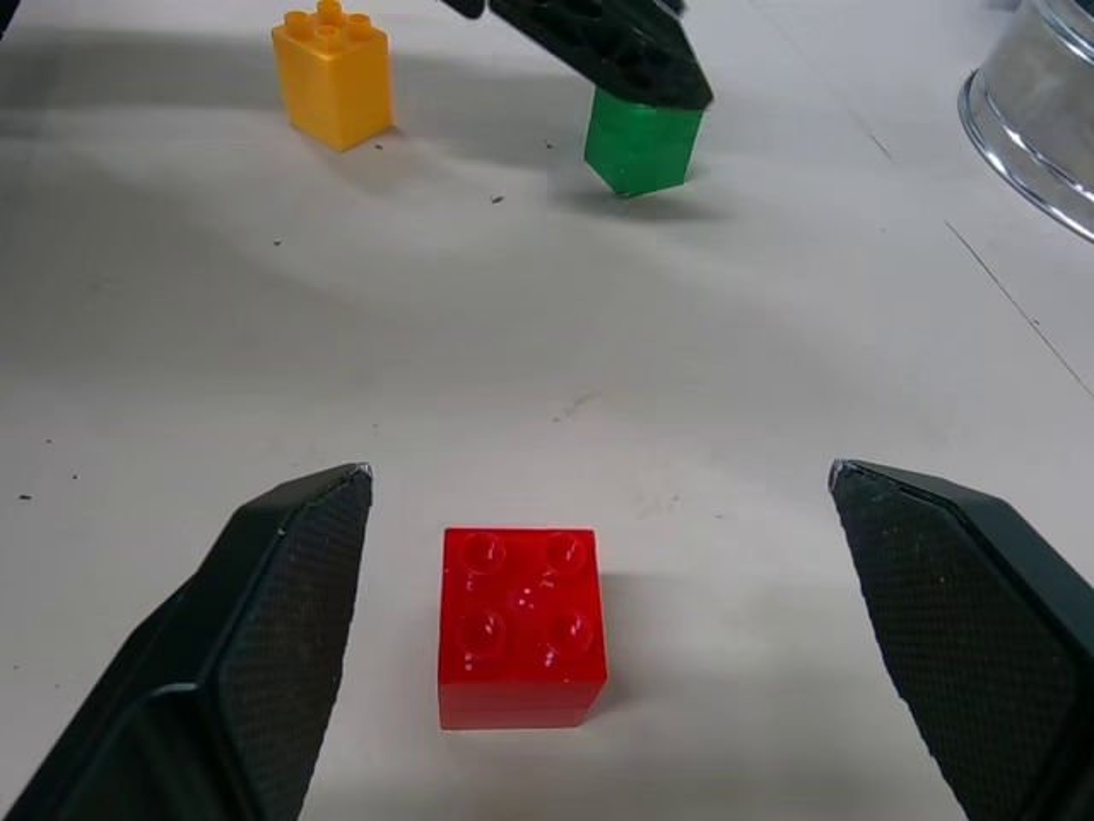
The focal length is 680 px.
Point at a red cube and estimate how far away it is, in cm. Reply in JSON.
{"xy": [522, 662], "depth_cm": 11.7}
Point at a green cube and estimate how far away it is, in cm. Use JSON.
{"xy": [640, 146], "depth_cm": 23.8}
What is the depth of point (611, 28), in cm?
20.0
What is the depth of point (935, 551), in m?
0.076
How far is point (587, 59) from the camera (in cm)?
20.5
